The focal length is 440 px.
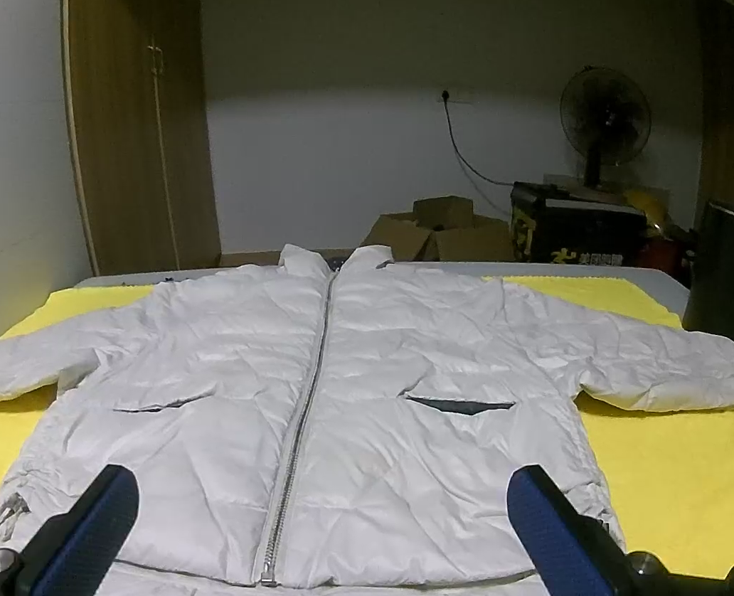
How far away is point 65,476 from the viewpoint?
0.921ft

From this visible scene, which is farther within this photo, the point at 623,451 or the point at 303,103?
the point at 303,103

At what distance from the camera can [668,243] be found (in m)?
1.816

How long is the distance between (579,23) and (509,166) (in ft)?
3.148

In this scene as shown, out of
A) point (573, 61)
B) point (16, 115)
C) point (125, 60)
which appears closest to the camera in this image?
point (16, 115)

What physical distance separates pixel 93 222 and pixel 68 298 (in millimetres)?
339

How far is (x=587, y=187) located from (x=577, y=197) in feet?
0.509

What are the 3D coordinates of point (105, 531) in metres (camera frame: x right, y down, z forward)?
(-0.057, 0.050, 0.073)

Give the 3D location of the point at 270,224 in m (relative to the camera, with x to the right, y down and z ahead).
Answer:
(-0.481, -0.379, 2.160)

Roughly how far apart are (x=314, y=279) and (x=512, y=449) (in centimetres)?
43.8

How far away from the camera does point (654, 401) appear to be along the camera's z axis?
0.385 metres

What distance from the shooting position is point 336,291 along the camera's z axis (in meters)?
0.649

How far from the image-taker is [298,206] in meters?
2.136

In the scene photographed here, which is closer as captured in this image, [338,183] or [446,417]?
[446,417]

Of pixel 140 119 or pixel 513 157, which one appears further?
pixel 513 157

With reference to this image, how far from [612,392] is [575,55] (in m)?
2.206

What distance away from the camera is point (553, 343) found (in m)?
0.498

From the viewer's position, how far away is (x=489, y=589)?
0.214 m

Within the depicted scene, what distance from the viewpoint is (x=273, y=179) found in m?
2.074

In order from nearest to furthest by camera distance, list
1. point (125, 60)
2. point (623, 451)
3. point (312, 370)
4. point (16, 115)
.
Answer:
point (623, 451)
point (312, 370)
point (16, 115)
point (125, 60)

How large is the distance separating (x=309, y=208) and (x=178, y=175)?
2.366ft

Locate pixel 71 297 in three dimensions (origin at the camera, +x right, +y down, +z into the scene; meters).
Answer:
(-0.577, -0.016, 0.719)

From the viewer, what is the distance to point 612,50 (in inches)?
72.78
